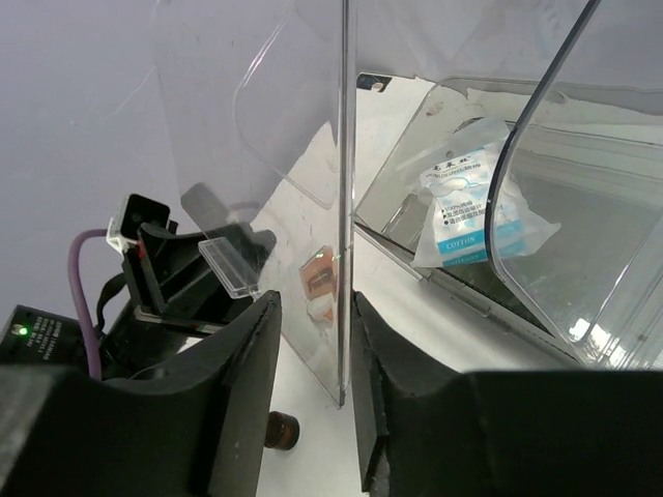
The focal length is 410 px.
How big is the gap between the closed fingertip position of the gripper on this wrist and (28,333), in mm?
248

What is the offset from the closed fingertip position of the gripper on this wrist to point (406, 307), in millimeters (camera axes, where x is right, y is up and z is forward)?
(102, -50, 369)

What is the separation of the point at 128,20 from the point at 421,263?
0.647 m

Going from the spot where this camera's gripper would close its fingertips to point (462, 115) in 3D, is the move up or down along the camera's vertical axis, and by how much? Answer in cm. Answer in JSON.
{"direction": "up", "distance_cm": 15.7}

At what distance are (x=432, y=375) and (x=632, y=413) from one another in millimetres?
44

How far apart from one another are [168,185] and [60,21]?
0.299 m

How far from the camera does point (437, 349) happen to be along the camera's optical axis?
46.5 centimetres

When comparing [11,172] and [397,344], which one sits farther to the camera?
[11,172]

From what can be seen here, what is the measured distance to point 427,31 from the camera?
1.857ft

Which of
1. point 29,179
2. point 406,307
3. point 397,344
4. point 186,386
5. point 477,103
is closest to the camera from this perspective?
point 186,386

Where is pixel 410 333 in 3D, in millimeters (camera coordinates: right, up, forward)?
(97, -97, 498)

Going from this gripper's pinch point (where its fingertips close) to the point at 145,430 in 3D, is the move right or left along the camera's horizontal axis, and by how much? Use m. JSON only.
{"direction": "left", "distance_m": 0.017}

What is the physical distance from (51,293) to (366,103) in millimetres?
703

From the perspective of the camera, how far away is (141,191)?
76.8cm

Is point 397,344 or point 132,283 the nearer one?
point 397,344

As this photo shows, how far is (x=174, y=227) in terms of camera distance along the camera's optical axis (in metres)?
0.391

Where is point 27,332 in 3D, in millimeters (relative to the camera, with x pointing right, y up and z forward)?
(-213, -55, 280)

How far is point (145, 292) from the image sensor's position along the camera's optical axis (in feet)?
0.956

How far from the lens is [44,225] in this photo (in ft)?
2.327

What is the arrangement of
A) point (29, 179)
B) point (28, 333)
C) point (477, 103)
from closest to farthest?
point (28, 333), point (477, 103), point (29, 179)

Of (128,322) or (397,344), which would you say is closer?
(397,344)

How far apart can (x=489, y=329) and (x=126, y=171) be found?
0.668 metres

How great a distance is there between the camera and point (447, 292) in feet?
1.603

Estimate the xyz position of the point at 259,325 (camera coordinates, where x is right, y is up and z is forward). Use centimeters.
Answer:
(-2.0, -1.9, 11.1)

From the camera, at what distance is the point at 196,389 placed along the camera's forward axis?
6.2 cm

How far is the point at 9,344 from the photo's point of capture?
272mm

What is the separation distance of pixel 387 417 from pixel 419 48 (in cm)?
66.5
